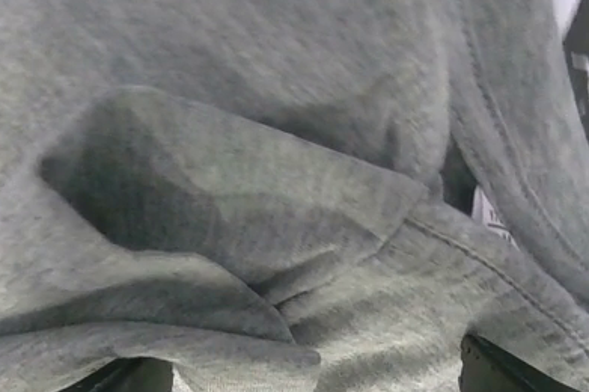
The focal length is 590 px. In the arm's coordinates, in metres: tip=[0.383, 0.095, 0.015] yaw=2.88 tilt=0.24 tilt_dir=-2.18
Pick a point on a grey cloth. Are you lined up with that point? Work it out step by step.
Grey cloth: at (180, 136)
Going straight down, the gripper lands at: (310, 351)
Gap right in the picture ~ -0.024 m
Gap up in the picture ~ 0.059 m
Picture right, in the arm's axes = (cos(yaw), sin(yaw)) = (cos(2.88), sin(2.88)) = (-0.966, 0.259)
Picture up, in the arm's axes = (-sin(yaw), cos(yaw)) = (-0.259, -0.966)
Move = gap right * picture right + gap up * picture up = -0.024 * (-0.966, 0.259) + 0.059 * (-0.259, -0.966) = (0.008, -0.063) m
Target = tip + move = (0.383, 0.095) + (0.008, -0.063) = (0.391, 0.032) m
Distance to move = sqrt(0.008**2 + (-0.063)**2) = 0.064 m
Lined up (within 0.02 m)? 0.064 >= 0.02, so no
